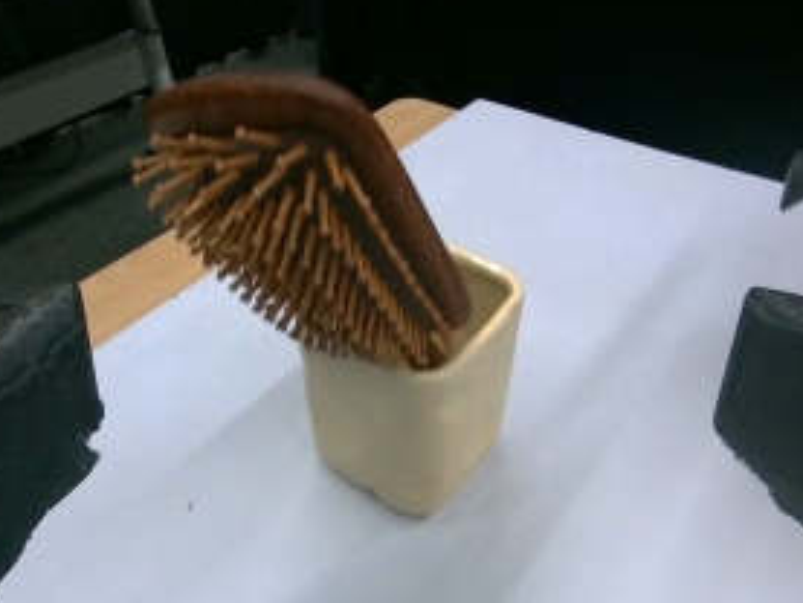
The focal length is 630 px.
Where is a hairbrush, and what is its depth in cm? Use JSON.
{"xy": [282, 192], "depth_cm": 17.1}
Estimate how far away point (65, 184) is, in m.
1.833
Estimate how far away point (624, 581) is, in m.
0.289
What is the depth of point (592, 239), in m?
0.473
